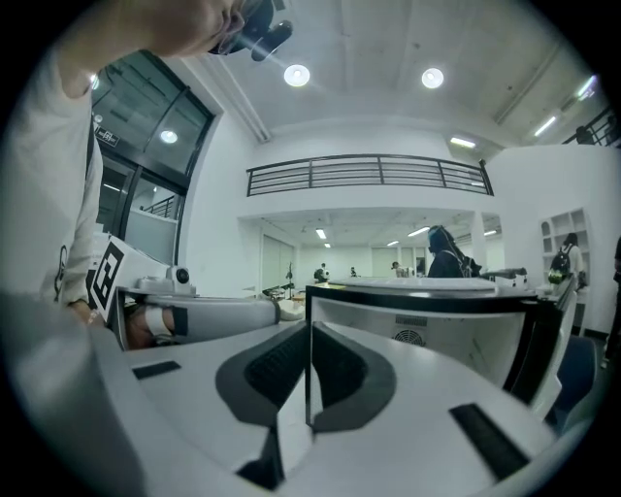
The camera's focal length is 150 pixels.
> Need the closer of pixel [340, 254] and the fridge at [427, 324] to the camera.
The fridge at [427, 324].
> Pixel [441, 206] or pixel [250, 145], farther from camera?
Pixel [250, 145].
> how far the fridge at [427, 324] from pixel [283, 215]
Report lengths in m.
3.11 metres.
